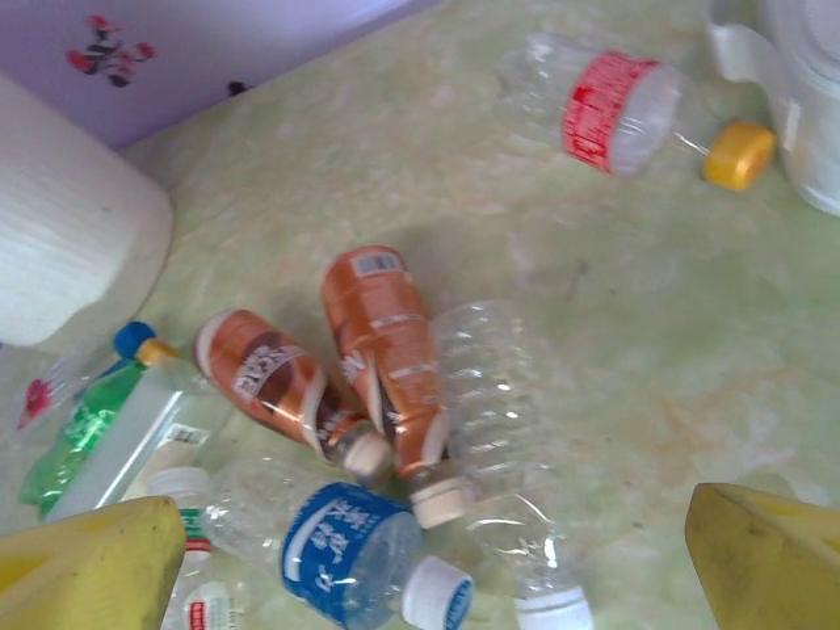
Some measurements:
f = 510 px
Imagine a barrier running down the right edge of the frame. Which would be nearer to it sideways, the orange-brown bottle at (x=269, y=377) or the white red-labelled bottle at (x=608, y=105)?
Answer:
the white red-labelled bottle
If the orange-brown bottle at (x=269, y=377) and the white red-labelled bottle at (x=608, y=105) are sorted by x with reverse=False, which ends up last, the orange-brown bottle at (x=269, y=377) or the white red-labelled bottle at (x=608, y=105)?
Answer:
the white red-labelled bottle
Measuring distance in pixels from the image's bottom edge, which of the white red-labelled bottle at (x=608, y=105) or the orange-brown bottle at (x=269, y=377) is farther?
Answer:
the white red-labelled bottle
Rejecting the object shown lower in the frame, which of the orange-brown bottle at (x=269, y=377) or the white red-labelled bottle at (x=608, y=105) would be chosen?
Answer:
the white red-labelled bottle
